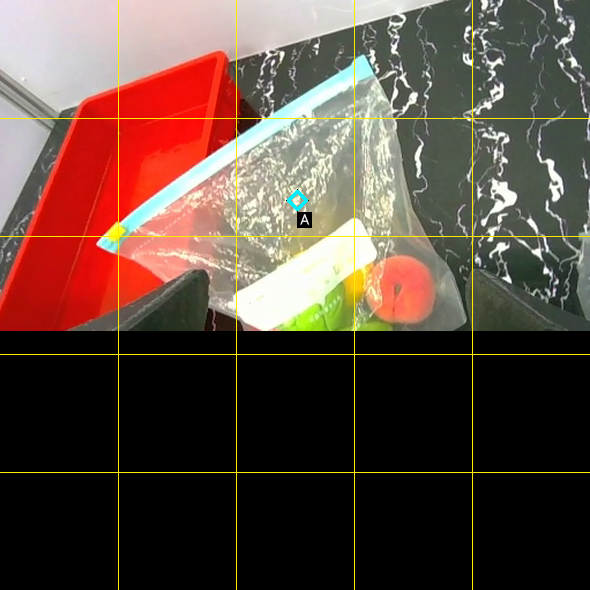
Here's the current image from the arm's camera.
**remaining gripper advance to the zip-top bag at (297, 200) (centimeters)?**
About 17.1 centimeters

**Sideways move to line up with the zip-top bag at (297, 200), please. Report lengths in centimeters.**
Left 3.4 centimeters

